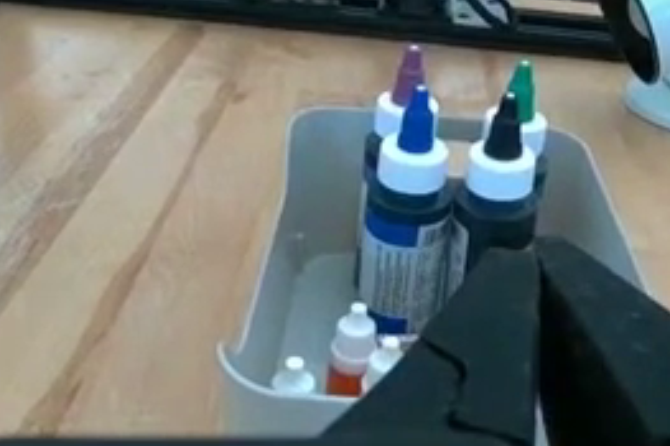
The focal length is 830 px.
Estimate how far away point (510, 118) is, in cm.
32.5
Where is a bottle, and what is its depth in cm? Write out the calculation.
Position in the image: (406, 210)
Opposite edges: (364, 206), (448, 215)
Size in the image = √((448 - 364)² + (215 - 206)²) = 84 px
Physical size ≈ 3.4 cm
Distance = focal length × physical size / size in the image = 830 × 3.4 / 84 = 33.6 cm
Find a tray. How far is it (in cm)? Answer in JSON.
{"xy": [304, 289], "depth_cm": 39.3}
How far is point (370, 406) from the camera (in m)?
0.063
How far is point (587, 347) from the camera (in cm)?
7.7
